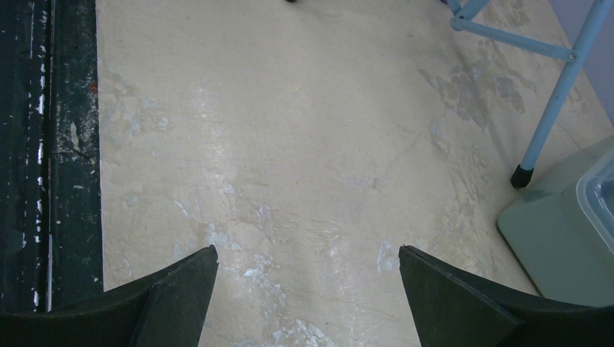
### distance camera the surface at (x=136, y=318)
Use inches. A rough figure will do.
The surface at (x=136, y=318) sits about 3in away.

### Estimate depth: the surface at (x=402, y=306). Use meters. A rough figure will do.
Looks like 0.30m.

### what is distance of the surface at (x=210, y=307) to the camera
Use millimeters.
It's 257mm away.

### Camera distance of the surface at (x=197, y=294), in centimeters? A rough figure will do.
About 12cm.

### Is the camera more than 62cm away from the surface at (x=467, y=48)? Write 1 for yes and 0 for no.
0

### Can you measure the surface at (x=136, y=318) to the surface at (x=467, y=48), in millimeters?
Roughly 513mm in a straight line.

